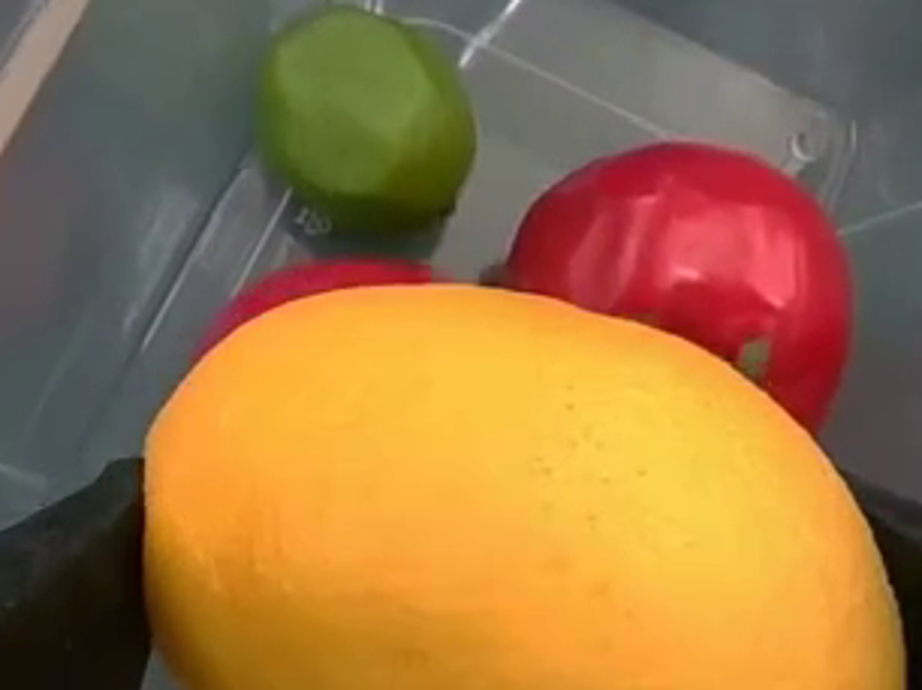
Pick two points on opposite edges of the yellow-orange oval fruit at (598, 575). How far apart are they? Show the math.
Real size ~ 6.5 cm
Opposite edges: (146, 575), (884, 575)
Size in pixels = 884 - 146 = 738 px
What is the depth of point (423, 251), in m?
0.235
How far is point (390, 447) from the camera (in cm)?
8.1
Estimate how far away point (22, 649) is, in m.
0.073
